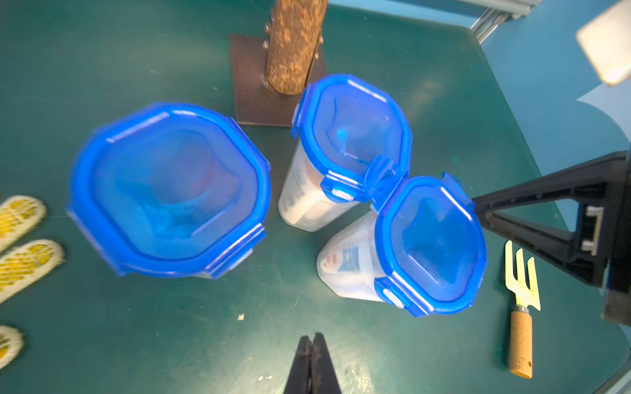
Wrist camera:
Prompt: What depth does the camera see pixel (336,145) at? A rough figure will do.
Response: 6 in, roughly.

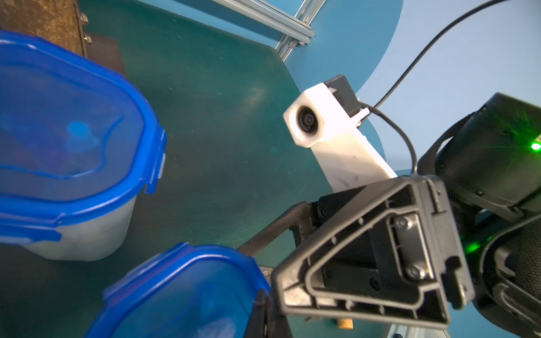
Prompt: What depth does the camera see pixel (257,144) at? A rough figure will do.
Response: 14 in, roughly.

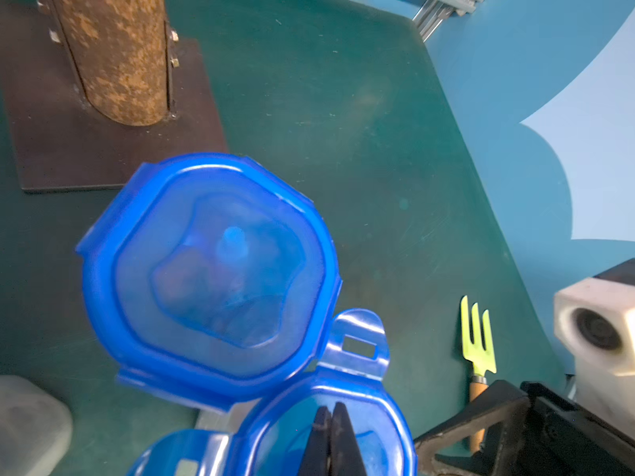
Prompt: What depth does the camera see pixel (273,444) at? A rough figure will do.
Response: 3 in, roughly.

